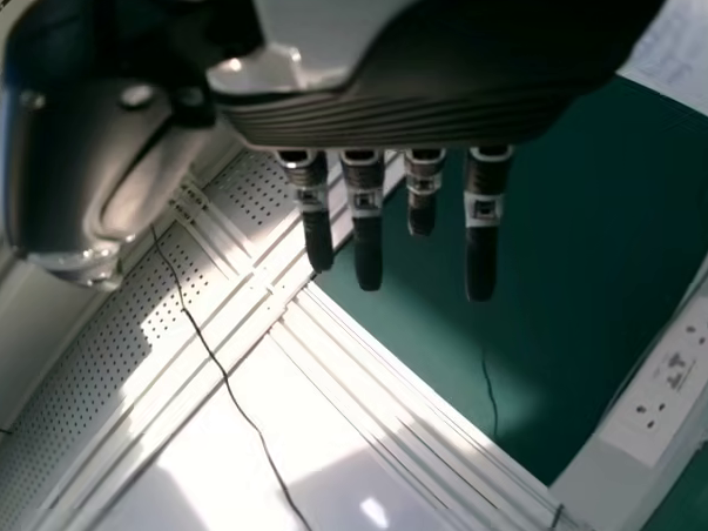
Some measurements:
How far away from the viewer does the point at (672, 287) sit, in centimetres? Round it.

53

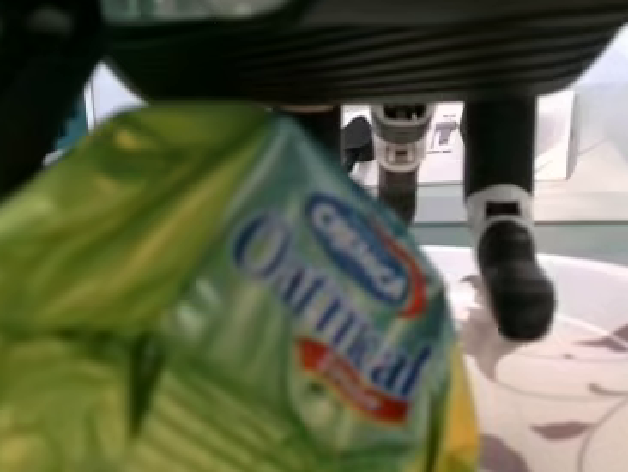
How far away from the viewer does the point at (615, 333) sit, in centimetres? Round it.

14

